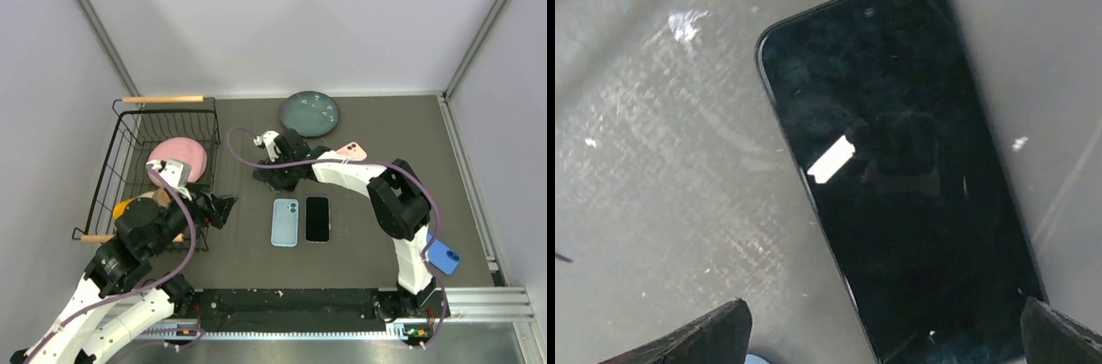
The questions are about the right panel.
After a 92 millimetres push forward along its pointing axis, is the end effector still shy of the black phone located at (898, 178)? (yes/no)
no
